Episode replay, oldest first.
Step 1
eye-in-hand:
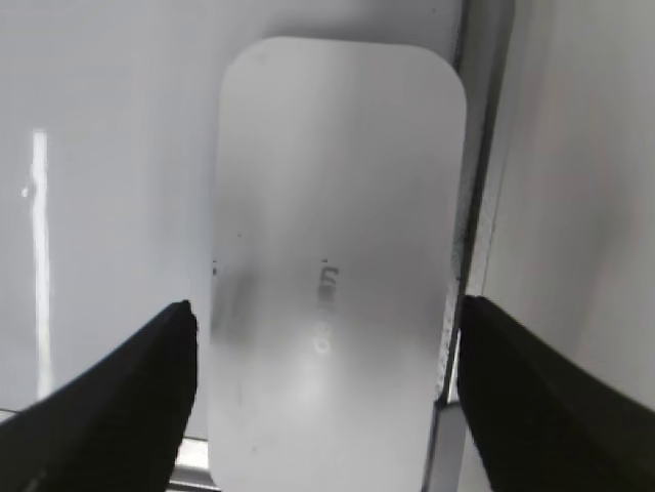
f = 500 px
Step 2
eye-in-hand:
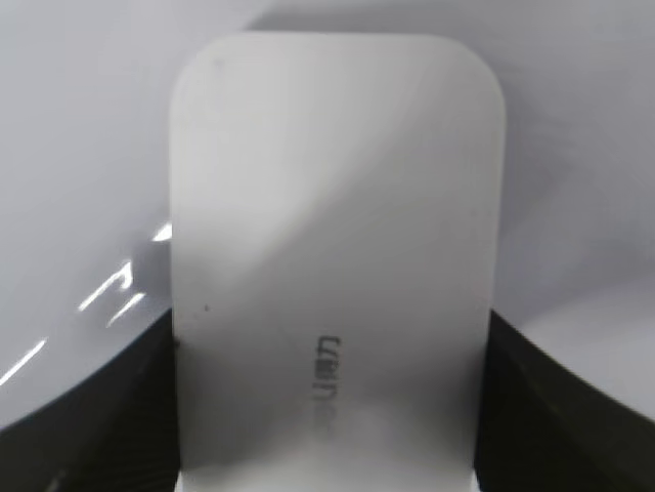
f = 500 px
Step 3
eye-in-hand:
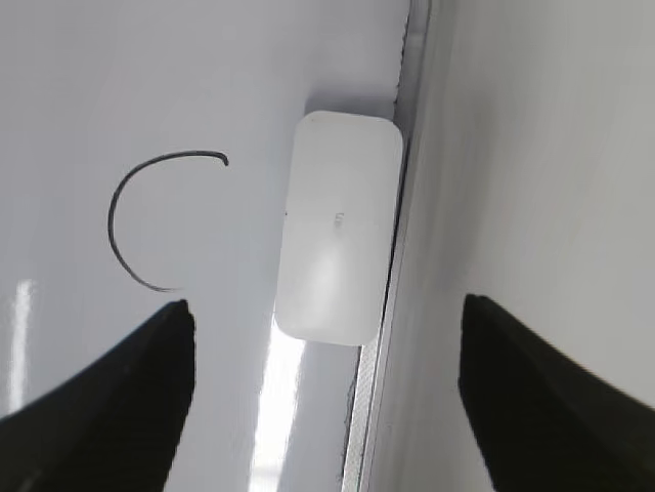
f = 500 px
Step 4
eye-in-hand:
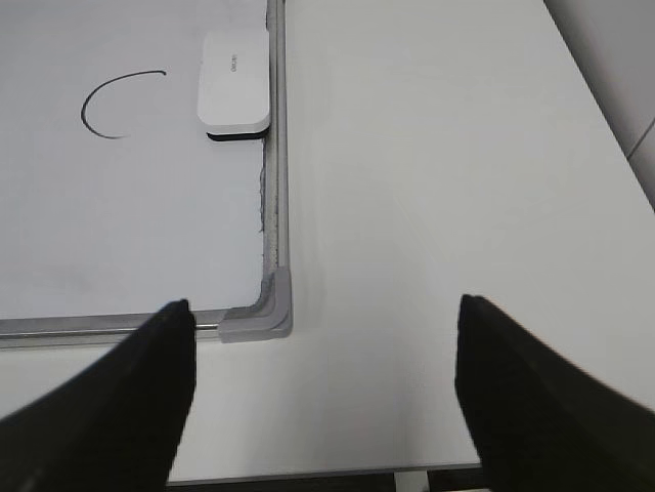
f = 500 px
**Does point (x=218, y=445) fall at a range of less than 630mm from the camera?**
yep

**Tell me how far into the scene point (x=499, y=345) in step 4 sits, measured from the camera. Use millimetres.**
95mm

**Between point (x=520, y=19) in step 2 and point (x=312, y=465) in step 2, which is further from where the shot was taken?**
point (x=520, y=19) in step 2

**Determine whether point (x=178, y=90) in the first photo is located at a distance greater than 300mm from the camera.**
nope

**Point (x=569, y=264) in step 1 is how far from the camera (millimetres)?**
165mm

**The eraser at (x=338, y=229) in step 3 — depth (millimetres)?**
280mm

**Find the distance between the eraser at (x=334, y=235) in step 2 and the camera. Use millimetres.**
91mm

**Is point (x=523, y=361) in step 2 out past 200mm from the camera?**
nope

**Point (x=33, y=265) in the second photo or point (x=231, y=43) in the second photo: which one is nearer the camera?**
point (x=231, y=43) in the second photo

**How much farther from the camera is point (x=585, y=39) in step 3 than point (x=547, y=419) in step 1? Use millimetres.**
215mm

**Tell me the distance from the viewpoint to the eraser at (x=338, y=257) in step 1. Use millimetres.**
135mm

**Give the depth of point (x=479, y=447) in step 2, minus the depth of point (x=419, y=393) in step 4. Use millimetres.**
-214mm

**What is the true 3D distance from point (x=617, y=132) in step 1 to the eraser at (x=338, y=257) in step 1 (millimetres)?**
98mm

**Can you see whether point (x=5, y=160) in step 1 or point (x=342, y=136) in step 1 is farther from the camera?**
point (x=5, y=160) in step 1

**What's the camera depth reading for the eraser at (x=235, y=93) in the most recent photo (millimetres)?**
432mm

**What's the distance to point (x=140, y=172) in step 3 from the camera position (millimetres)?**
304mm

